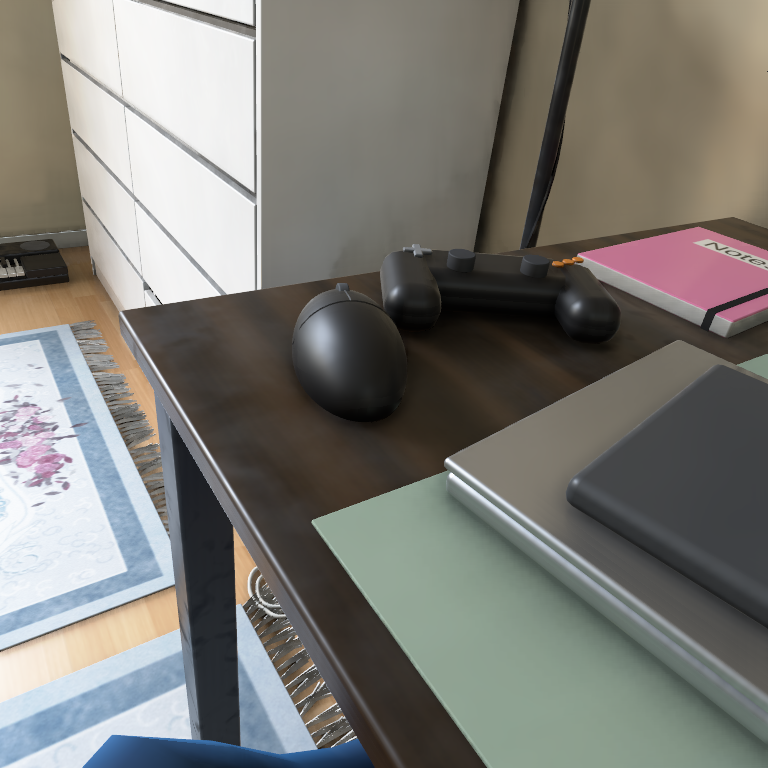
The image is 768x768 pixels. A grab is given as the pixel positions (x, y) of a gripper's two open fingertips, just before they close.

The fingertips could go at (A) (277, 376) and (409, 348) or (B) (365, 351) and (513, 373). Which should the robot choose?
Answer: A

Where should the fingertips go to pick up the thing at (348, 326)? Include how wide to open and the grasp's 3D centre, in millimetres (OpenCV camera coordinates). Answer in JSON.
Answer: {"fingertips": [[278, 372], [412, 356]], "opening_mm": 76, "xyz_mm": [-19, -11, 342]}

